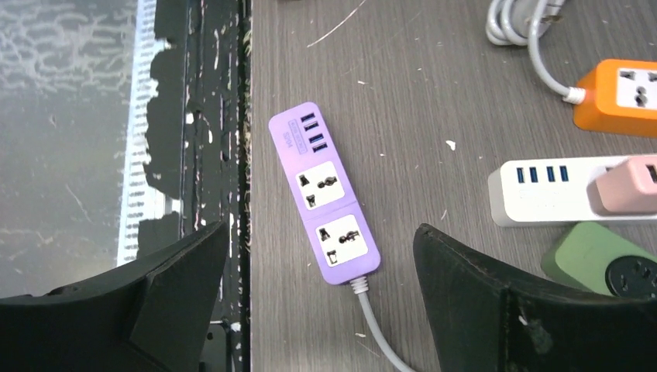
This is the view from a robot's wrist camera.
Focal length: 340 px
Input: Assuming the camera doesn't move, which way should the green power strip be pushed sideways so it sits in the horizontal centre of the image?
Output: left
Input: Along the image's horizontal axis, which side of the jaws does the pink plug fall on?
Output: right
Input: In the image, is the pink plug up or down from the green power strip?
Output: up
